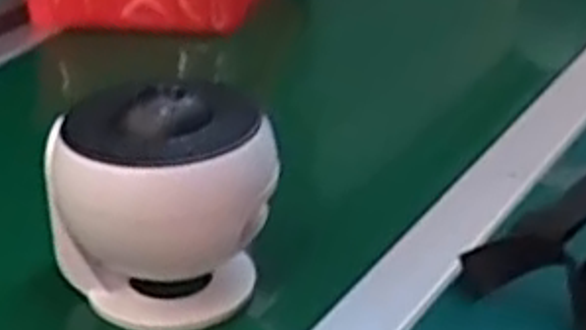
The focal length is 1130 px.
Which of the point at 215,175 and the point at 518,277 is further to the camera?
the point at 518,277

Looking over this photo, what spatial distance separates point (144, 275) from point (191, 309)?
0.03 m

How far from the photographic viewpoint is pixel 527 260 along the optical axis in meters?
0.60

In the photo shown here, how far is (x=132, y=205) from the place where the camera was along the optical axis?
0.55m

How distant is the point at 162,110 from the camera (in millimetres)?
576

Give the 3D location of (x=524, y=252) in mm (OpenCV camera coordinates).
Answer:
(118, 45, 605)

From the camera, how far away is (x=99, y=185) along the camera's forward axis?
54.9 cm

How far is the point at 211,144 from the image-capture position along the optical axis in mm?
565

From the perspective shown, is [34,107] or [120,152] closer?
[120,152]

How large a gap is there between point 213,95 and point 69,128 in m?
0.08

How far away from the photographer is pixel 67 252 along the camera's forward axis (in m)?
0.61

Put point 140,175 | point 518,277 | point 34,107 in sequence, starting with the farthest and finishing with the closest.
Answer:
point 34,107
point 518,277
point 140,175

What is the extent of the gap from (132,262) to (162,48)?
40.5 cm

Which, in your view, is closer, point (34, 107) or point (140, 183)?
point (140, 183)

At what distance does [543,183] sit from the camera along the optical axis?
711mm

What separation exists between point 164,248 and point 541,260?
194mm

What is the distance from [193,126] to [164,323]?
0.354ft

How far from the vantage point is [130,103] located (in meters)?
0.59

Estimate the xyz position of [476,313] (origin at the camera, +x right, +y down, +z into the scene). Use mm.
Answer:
(89, 73, 573)

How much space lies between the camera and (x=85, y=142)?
571 millimetres

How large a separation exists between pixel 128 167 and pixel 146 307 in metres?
0.10

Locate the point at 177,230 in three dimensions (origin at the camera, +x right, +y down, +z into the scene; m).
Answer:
(-0.057, 0.033, 0.564)

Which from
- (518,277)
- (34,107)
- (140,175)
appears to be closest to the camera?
(140,175)
